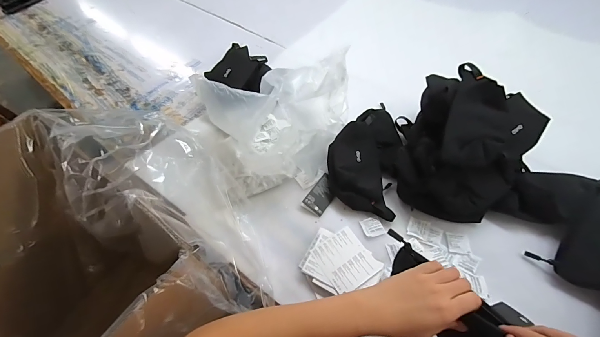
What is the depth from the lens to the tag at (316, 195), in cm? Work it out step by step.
Edge pixels: (327, 174), (303, 206)
True span across the line of sight: about 8.5 cm
Span in pixels = sqrt((327 - 303)^2 + (206 - 174)^2) = 40 px
Focal length: about 290 px
Distance from the camera = focal length * true span / span in pixels = 290 * 8.5 / 40 = 61.6 cm
